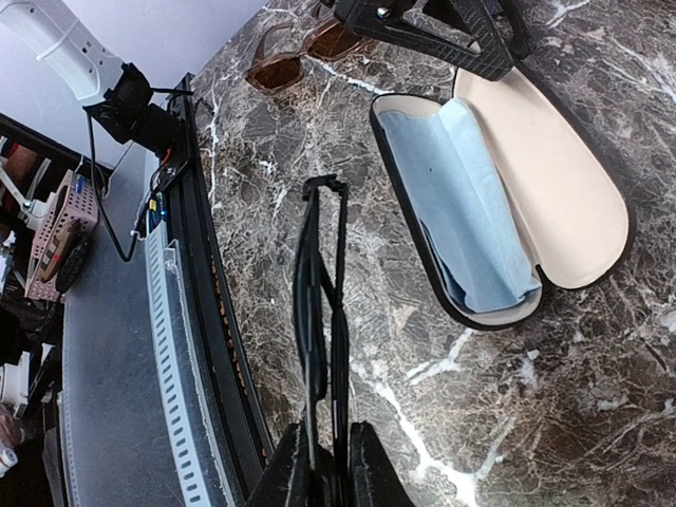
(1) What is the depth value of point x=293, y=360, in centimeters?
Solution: 24.2 centimeters
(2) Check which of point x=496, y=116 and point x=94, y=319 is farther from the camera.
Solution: point x=94, y=319
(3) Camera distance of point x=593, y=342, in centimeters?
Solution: 13.9 centimeters
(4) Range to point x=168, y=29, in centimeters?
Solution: 53.4 centimeters
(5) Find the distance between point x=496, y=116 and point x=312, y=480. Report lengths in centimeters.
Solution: 20.6 centimeters
